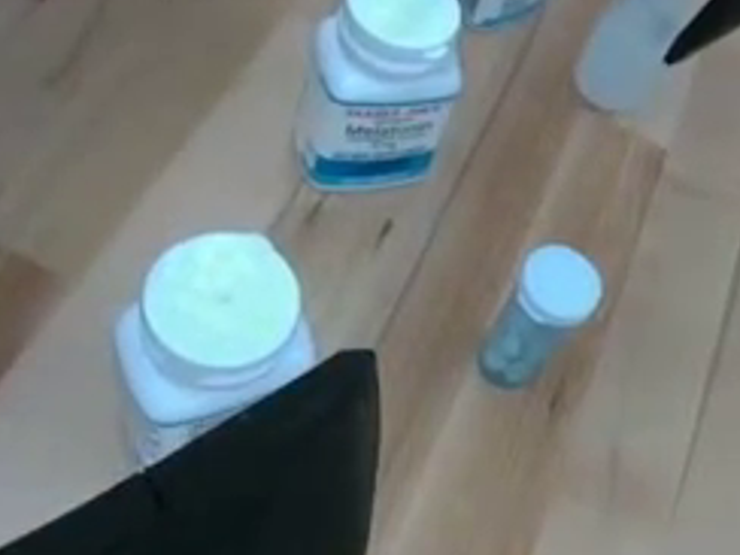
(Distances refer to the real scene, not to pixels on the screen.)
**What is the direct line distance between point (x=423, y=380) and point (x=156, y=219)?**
The distance is about 4.4 inches.

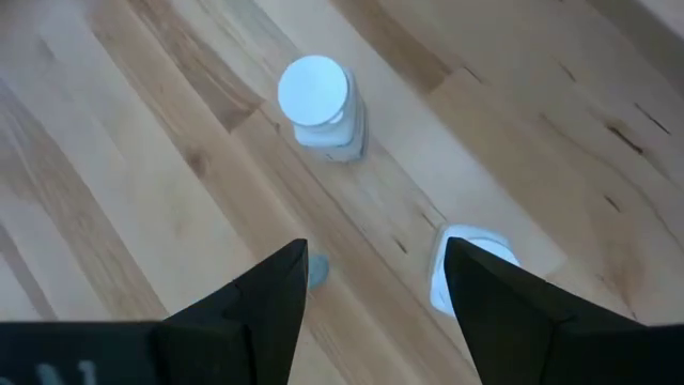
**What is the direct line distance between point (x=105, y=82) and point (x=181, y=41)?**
The distance is about 3.3 inches.

